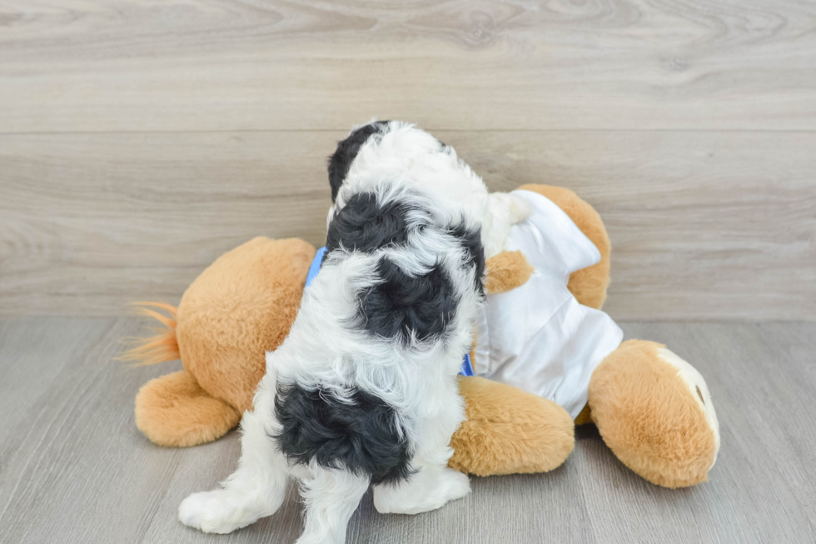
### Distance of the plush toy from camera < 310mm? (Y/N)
N.

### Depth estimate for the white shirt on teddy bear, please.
544mm.

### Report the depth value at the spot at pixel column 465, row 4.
587mm.

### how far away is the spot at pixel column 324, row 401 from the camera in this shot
430mm.

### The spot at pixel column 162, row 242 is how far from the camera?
685mm.

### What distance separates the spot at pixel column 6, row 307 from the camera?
729mm.

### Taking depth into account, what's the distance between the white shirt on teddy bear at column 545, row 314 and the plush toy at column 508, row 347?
35mm.

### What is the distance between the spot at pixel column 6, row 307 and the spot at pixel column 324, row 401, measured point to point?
444mm.

